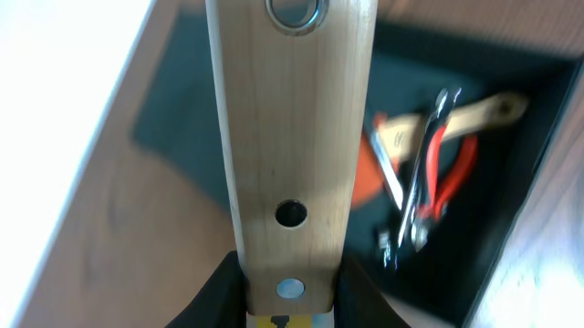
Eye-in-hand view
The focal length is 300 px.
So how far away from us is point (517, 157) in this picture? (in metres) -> Roughly 0.228 metres from the viewpoint.
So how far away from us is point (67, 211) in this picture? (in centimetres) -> Roughly 42.6 centimetres.
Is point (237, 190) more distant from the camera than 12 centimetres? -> no
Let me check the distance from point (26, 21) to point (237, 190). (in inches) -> ~15.3 inches
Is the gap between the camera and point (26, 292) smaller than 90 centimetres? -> yes
